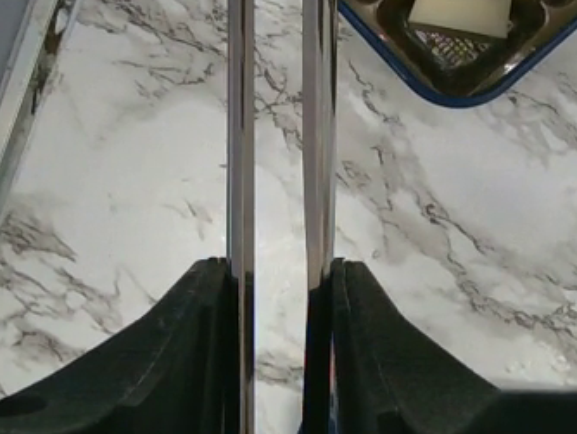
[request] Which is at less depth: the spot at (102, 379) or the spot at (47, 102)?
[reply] spot at (102, 379)
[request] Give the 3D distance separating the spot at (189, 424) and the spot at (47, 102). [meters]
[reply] 0.249
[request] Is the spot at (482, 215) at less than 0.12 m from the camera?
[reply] Nope.
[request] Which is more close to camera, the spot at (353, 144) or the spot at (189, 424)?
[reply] spot at (189, 424)
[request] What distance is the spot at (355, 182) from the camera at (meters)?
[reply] 0.288
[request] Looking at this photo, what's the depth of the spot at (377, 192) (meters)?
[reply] 0.287
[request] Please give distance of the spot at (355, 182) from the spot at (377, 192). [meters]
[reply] 0.011
